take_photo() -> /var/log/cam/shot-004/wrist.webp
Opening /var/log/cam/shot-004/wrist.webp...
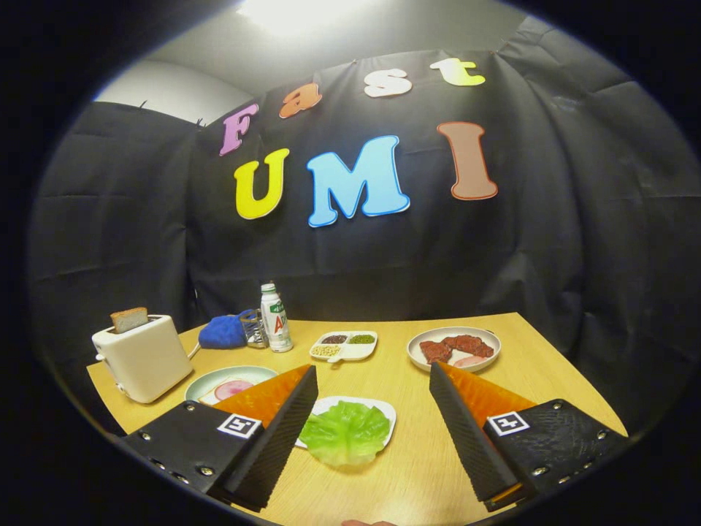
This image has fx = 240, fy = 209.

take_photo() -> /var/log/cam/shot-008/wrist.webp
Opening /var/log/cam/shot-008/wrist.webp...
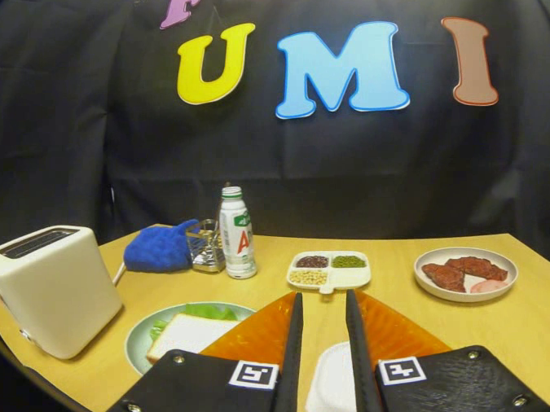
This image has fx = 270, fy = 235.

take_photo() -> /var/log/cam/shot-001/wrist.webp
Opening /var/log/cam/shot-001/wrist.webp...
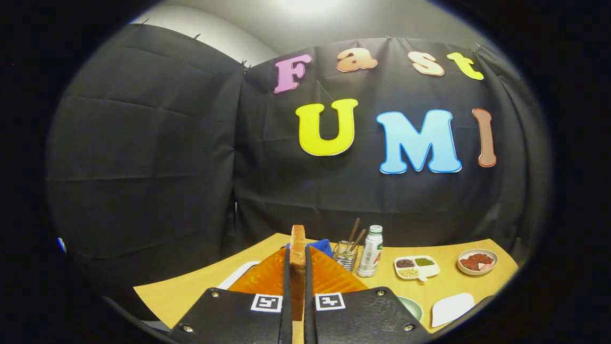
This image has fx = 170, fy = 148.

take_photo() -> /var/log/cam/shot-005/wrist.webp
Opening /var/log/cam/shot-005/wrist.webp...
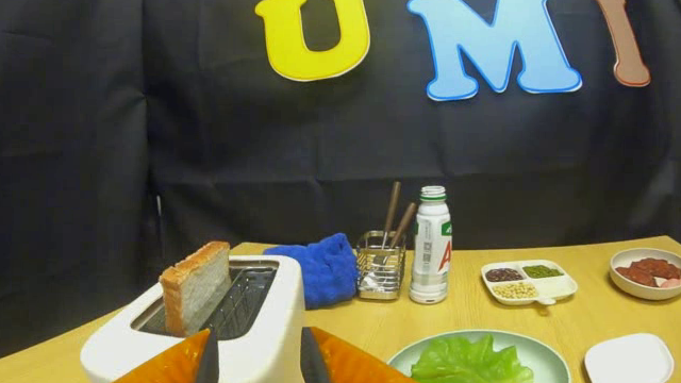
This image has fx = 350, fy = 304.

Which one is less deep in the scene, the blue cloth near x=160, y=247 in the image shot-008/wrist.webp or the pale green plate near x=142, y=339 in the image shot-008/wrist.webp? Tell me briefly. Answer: the pale green plate
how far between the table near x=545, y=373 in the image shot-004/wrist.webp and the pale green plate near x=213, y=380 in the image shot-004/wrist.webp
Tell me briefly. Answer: About 65.2 centimetres apart.
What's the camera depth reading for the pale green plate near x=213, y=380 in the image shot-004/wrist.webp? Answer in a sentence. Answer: It's roughly 38.3 centimetres from the lens.
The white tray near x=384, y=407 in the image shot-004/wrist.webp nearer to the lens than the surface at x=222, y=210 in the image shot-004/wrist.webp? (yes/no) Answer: Yes
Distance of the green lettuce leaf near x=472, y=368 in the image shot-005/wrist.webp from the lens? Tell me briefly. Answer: 30.6 centimetres or so.
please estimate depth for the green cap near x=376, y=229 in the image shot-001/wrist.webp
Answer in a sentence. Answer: The camera is 43.3 centimetres from the green cap near x=376, y=229 in the image shot-001/wrist.webp.
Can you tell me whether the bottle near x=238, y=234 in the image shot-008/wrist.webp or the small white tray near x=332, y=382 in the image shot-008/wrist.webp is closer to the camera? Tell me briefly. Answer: Looks like the small white tray.
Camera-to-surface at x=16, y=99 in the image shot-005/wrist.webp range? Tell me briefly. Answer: Maybe 55.4 centimetres.
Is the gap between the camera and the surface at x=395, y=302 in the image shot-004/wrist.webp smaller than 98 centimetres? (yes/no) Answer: Yes
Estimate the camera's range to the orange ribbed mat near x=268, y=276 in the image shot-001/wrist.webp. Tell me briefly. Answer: Depth: 8.7 centimetres.
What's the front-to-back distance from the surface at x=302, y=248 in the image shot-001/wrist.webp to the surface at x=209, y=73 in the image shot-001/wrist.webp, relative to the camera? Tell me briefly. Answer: Something like 66.2 centimetres.
